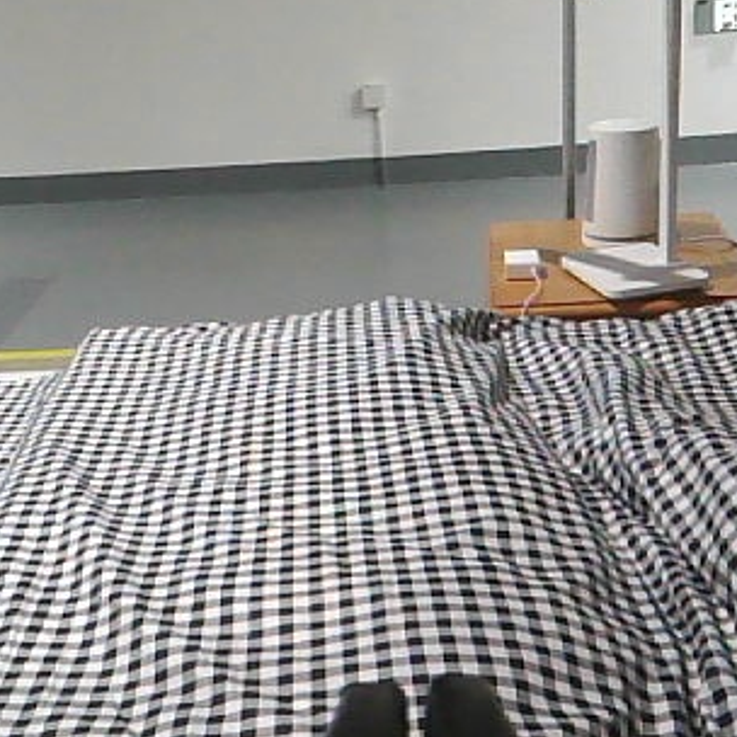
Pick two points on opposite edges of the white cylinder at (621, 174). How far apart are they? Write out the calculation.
Physical size: about 18.3 cm
Endpoints: (621, 120), (621, 238)
Size in the image = 238 - 120 = 118 px
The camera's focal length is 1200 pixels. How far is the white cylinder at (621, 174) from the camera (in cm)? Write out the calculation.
Depth = focal length * physical size / size in the image = 1200 * 18.3 / 118 = 186.1 cm
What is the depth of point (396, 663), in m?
0.760
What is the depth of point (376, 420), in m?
1.134
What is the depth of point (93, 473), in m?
1.099
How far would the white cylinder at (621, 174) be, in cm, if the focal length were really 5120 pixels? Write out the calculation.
Depth = focal length * physical size / size in the image = 5120 * 18.3 / 118 = 794.0 cm
